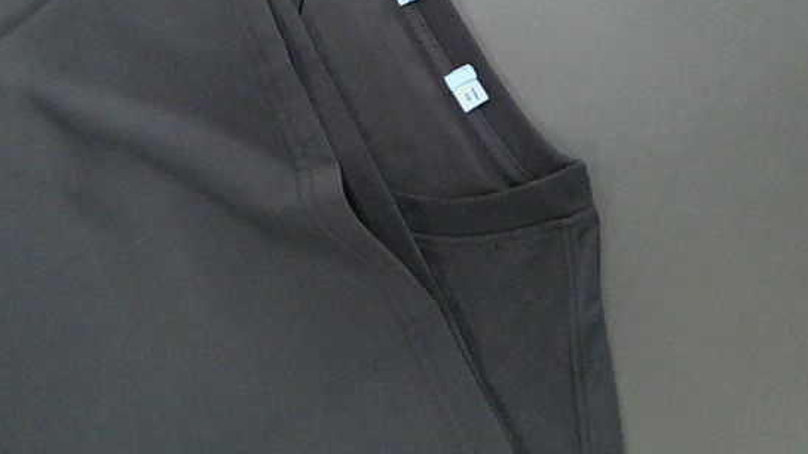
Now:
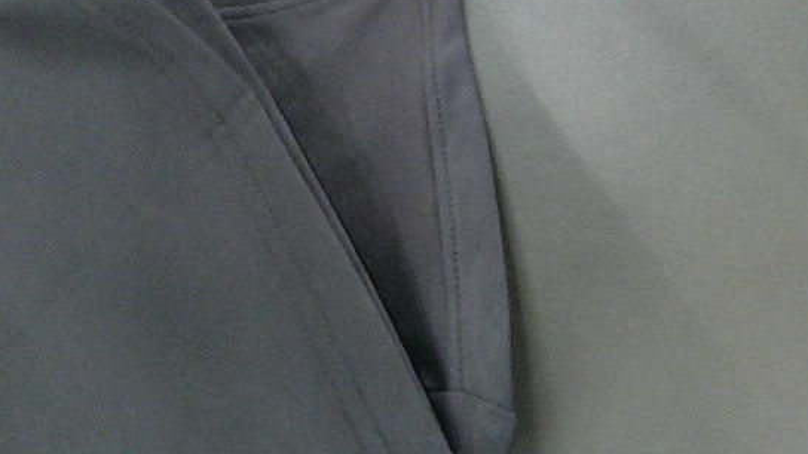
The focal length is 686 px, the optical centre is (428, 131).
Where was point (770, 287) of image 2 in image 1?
out of view
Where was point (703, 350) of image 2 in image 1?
out of view
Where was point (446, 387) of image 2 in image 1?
out of view
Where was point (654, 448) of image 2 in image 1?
out of view
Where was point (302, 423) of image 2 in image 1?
out of view
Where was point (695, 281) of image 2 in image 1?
out of view
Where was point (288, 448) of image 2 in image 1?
out of view
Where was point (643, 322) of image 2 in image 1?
out of view
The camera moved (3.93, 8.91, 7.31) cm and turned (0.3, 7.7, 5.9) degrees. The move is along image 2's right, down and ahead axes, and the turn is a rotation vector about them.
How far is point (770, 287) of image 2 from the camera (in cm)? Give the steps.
Match in image 1: out of view, so can't triangulate
Depth by eye: about 18.5 cm
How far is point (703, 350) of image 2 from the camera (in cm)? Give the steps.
Match in image 1: out of view, so can't triangulate
Depth by eye: about 18.7 cm
